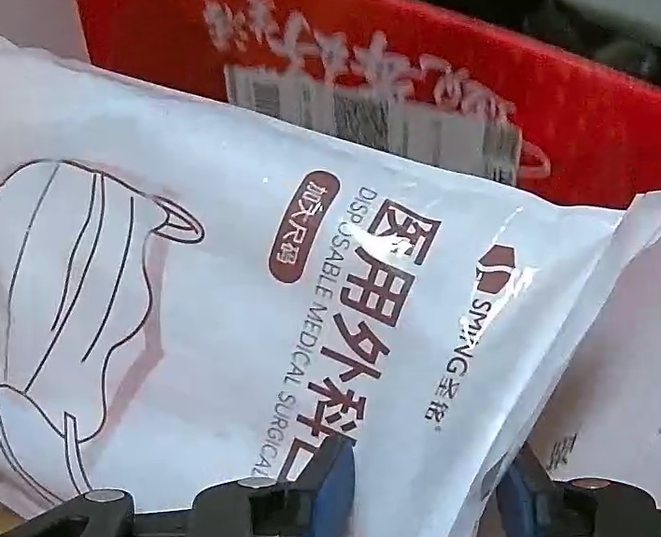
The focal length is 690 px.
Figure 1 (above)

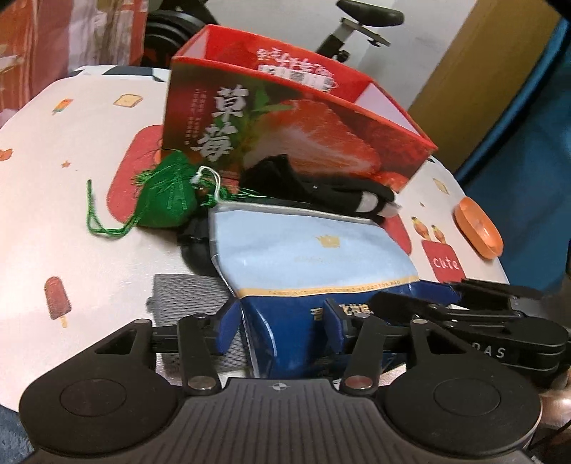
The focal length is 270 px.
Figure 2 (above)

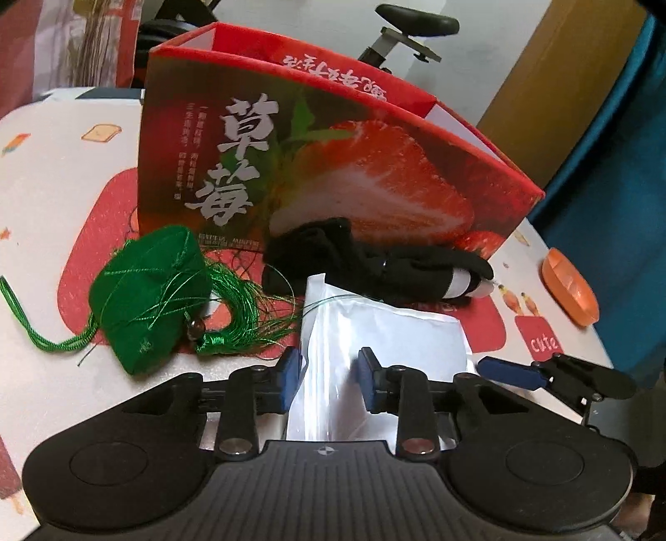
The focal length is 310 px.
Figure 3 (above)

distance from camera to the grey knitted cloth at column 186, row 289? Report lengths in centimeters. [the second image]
17.4
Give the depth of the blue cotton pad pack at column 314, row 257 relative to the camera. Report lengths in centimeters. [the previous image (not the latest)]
19.2
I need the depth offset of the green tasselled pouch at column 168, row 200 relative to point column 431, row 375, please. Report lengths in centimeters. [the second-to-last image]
13.9
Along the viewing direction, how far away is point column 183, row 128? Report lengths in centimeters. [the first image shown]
17.5
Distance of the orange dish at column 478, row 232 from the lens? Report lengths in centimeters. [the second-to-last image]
43.8
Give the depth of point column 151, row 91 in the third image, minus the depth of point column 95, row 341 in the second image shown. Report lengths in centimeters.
-3.3
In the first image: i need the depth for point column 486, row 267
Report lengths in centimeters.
14.0
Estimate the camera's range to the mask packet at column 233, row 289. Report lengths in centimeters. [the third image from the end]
15.9
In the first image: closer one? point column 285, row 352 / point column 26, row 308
point column 285, row 352
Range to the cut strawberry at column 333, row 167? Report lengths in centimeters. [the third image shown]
17.6
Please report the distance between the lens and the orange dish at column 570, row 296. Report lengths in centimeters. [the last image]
36.5
